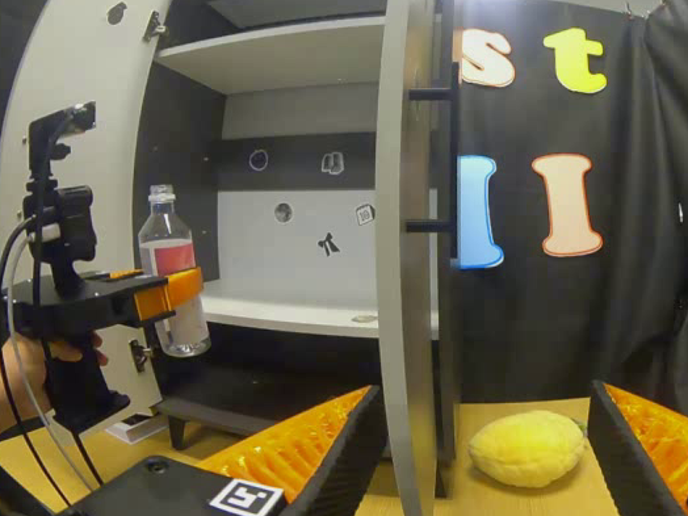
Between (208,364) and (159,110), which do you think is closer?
(159,110)

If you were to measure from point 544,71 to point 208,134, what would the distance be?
91.5 centimetres

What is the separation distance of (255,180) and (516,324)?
0.760m

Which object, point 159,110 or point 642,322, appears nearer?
point 159,110

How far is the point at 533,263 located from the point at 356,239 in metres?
0.480

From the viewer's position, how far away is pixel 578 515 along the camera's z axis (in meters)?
0.475

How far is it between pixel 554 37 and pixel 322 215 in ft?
2.996

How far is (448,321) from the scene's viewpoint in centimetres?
48.4

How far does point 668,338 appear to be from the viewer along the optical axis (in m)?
0.891

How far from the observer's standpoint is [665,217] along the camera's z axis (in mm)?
872

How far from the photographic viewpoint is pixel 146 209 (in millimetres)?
708

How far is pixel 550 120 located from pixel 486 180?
293 mm

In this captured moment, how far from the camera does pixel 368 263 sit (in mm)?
844

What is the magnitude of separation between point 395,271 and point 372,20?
0.501 meters

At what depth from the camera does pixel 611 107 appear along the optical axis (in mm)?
938

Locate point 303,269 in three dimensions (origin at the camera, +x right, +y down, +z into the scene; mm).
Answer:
(-86, 29, 885)

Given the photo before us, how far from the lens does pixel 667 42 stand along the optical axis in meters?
0.796

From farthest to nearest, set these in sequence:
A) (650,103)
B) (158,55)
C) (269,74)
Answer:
(650,103) > (269,74) > (158,55)

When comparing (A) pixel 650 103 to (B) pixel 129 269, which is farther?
(A) pixel 650 103

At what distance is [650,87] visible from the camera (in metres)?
0.893

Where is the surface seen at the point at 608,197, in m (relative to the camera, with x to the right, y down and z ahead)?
(0.697, -0.176, 0.943)

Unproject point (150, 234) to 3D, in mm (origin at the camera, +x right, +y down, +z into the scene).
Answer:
(-198, -20, 390)

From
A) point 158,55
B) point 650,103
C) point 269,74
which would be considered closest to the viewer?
point 158,55
